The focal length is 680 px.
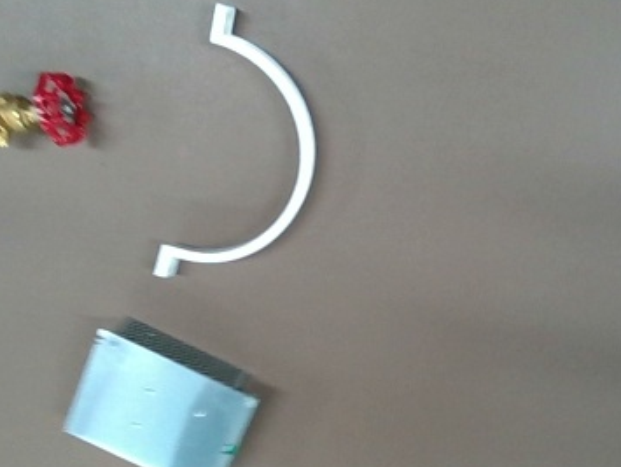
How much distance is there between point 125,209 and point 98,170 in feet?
0.112

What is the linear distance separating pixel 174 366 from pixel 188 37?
24.0cm

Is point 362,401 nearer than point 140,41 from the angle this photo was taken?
No

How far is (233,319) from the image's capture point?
53.7 cm

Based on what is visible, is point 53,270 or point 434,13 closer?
point 434,13

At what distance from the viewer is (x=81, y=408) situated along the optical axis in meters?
0.528

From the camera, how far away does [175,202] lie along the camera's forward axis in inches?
20.58

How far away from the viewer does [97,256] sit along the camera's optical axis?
54.0 cm

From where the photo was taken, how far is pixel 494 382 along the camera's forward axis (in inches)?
20.59

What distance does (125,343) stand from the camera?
51.2 centimetres

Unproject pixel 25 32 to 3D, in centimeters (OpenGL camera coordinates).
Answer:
(-20.6, 14.4, -50.9)

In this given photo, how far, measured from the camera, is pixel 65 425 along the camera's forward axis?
575 mm

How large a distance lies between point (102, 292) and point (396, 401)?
0.826 feet

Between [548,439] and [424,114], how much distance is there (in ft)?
0.905

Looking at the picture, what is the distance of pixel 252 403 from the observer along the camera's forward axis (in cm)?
51.0

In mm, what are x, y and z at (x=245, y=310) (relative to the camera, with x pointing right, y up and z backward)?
(-51, -62, -534)

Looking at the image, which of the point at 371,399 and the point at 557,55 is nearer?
the point at 557,55

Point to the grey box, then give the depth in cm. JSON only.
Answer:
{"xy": [161, 422], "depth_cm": 52.2}
